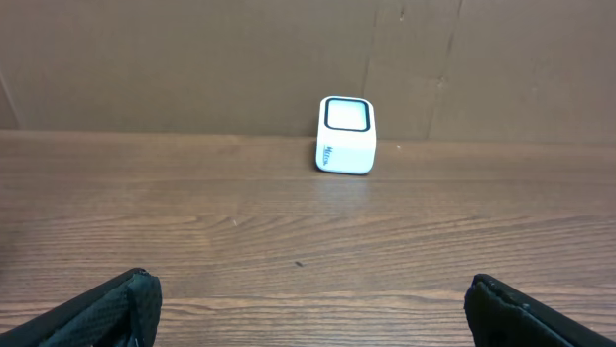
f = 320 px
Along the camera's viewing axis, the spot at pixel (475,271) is 34.3 cm out.
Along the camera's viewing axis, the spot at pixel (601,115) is 66.2 cm out.
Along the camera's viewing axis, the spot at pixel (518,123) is 65.9 cm out.
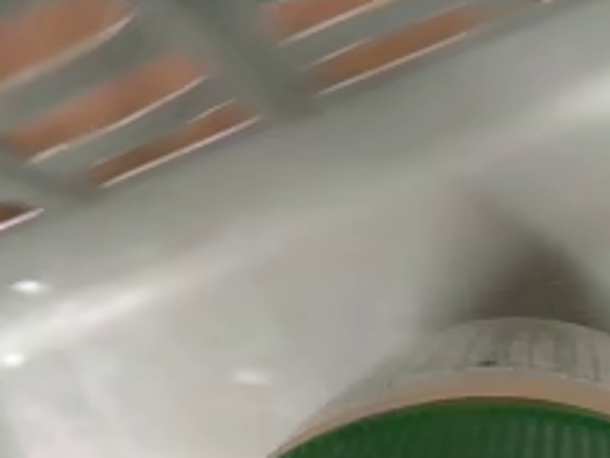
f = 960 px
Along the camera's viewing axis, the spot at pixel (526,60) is 15.5 cm out.
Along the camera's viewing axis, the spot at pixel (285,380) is 16.9 cm out.
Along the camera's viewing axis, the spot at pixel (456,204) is 16.2 cm out.
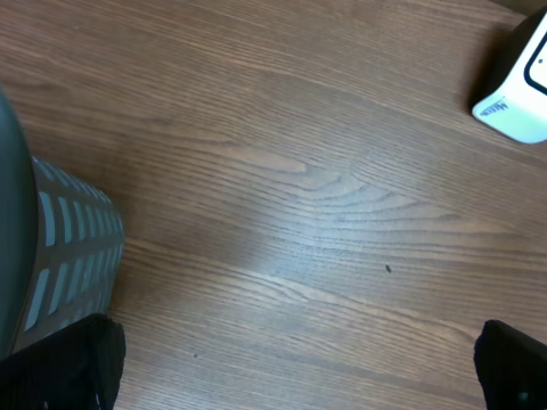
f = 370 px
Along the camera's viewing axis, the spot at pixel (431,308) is 40.3 cm out.
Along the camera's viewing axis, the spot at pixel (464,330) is 40.6 cm out.
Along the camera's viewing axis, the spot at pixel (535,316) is 41.5 cm out.
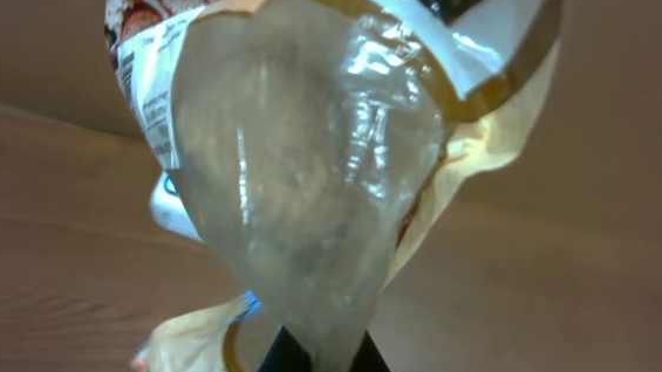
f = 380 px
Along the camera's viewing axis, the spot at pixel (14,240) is 52.1 cm out.
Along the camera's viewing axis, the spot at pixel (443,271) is 50.9 cm out.
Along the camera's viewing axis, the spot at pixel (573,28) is 35.0 cm out.
